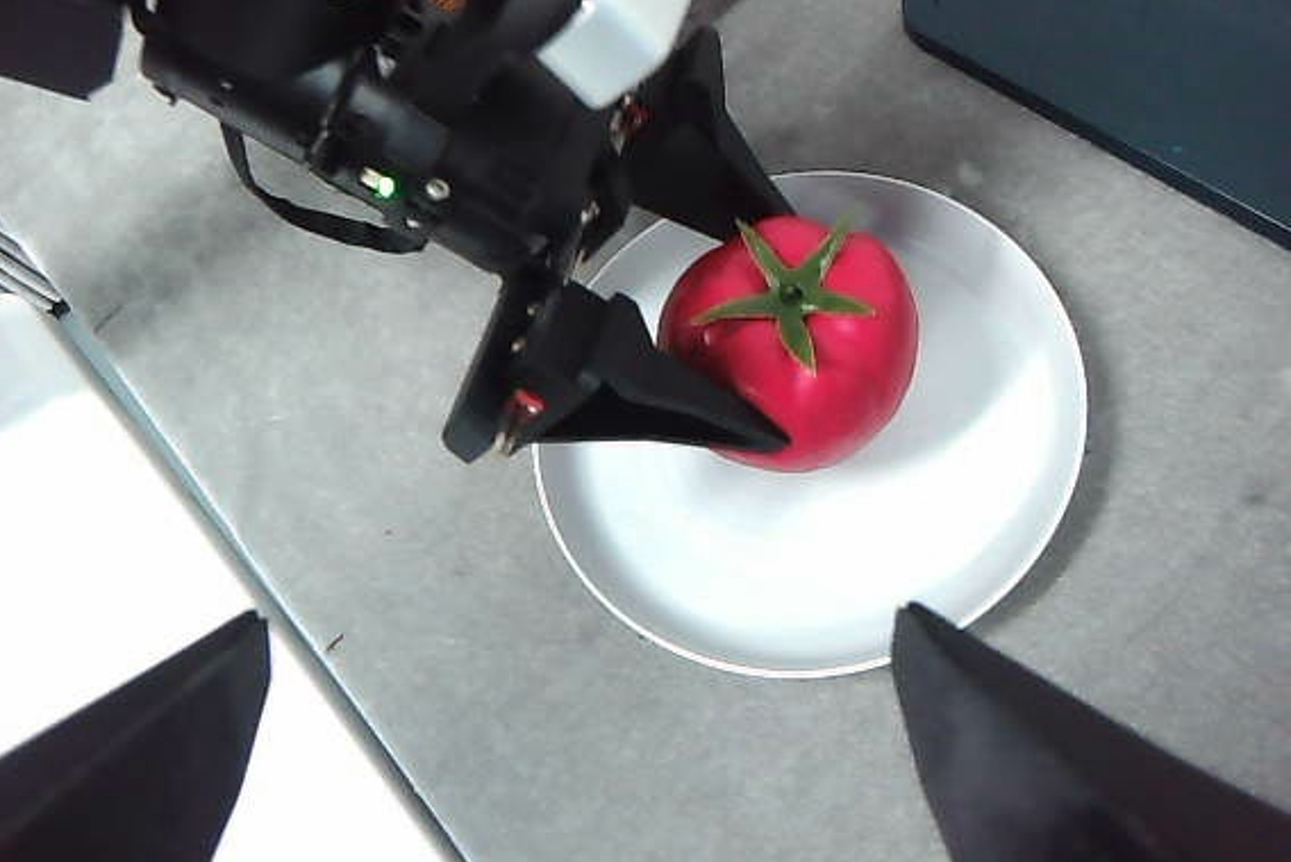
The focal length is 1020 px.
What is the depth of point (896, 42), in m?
0.415
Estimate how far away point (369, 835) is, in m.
0.361
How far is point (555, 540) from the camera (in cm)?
38.1
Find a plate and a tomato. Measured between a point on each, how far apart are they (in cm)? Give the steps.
Plate: pixel (758, 572), depth ≈ 34.7 cm
Tomato: pixel (798, 315), depth ≈ 28.9 cm
Difference in the image plane ≈ 8.3 cm
Depth difference = 34.7 - 28.9 = 5.8 cm
Total distance = √(difference in the image plane² + depth difference²) = √(8.3² + 5.8²) = 10.1 cm
